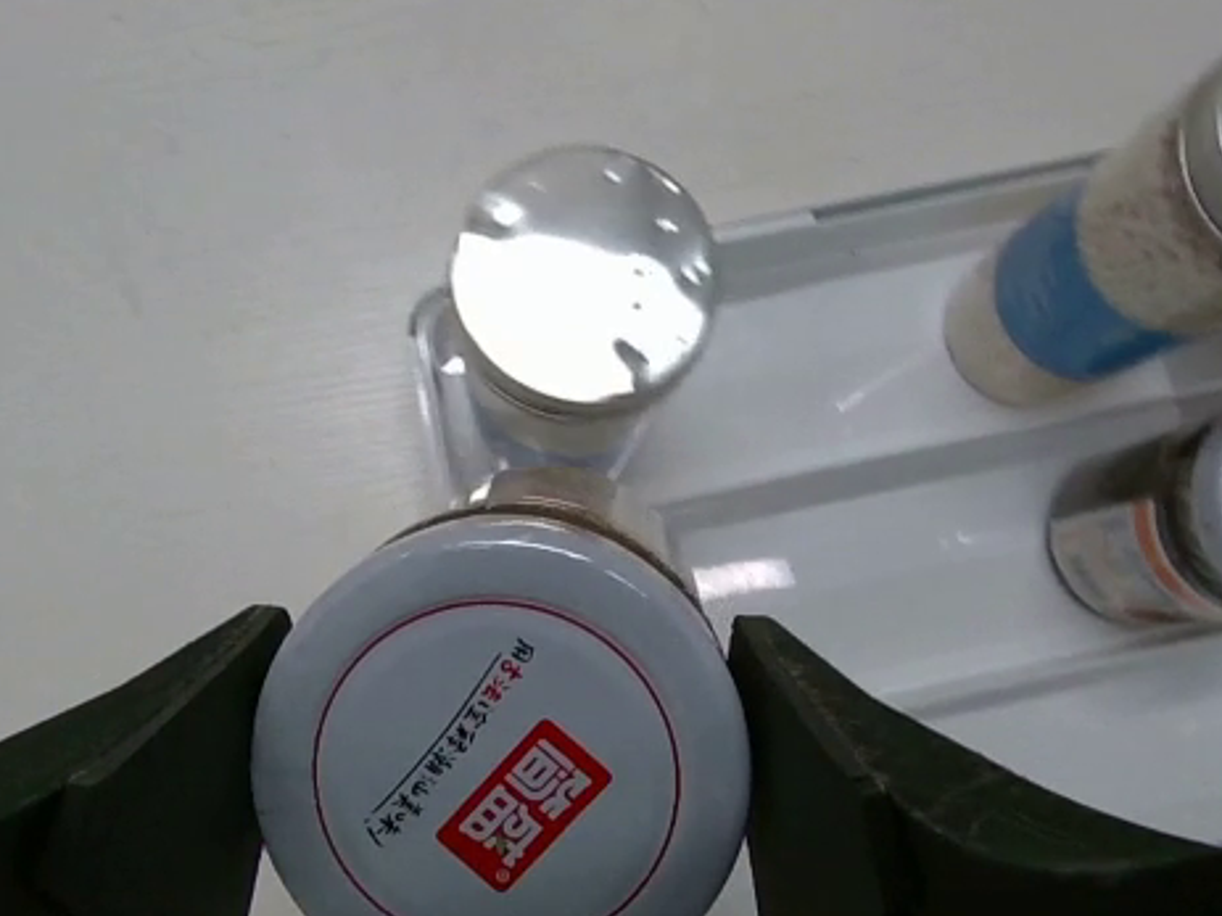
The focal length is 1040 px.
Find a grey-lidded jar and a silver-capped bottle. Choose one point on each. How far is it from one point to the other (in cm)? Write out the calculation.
Grey-lidded jar: at (502, 766), depth ≈ 12.1 cm
Silver-capped bottle: at (587, 310), depth ≈ 21.6 cm
Gap across the image ≈ 7.4 cm
Depth gap = 21.6 - 12.1 = 9.5 cm
Total distance = √(gap across the image² + depth gap²) = √(7.4² + 9.5²) = 12.0 cm
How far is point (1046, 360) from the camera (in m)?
0.32
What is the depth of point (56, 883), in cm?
8.0
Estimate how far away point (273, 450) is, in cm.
37.5
